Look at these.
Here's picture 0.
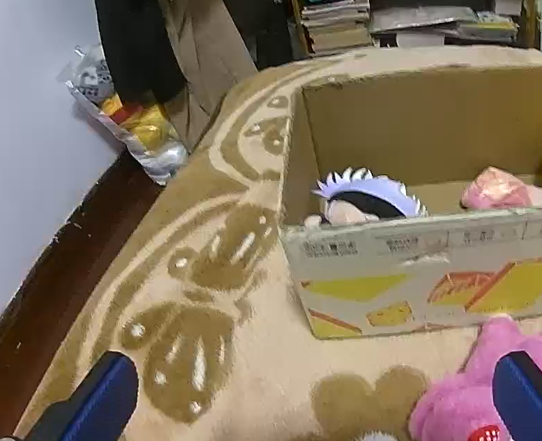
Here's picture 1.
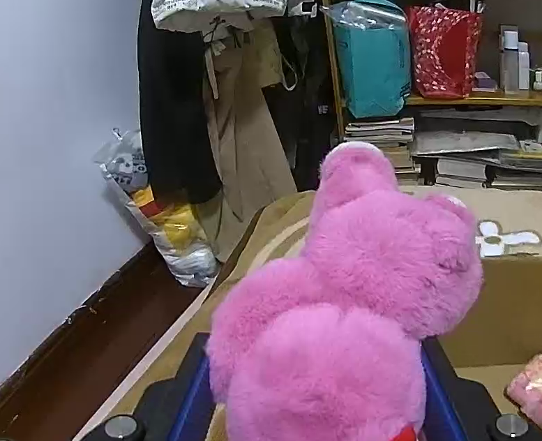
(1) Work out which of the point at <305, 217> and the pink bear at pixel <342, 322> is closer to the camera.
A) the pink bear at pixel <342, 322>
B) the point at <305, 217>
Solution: A
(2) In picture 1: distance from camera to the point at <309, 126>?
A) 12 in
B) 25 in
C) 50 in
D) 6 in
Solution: C
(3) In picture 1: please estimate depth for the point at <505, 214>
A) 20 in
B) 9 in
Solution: A
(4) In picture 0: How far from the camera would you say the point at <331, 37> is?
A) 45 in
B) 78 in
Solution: A
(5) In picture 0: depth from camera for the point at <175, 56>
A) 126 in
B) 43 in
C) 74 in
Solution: B
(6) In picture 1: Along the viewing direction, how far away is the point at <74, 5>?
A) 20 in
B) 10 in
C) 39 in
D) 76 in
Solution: C
